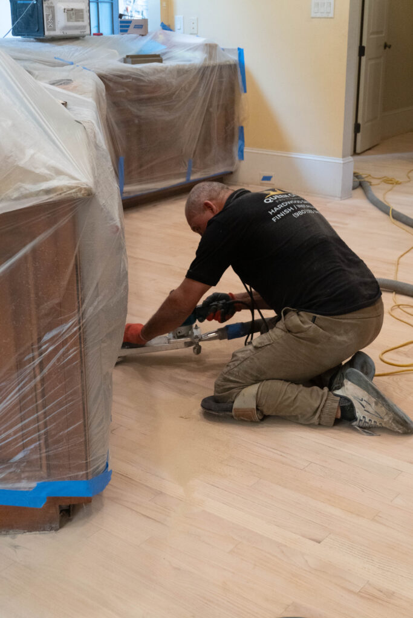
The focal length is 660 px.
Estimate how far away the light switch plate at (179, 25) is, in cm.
469.5
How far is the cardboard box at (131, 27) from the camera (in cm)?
440.6
